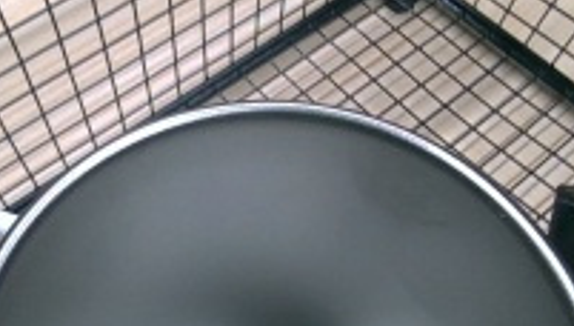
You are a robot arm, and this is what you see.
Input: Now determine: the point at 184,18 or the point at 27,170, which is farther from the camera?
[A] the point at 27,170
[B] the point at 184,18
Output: [B] the point at 184,18
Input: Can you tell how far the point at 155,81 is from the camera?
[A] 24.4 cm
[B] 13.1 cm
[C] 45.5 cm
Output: [A] 24.4 cm
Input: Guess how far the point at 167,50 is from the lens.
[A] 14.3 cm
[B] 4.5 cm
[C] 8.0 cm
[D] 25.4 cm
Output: [D] 25.4 cm
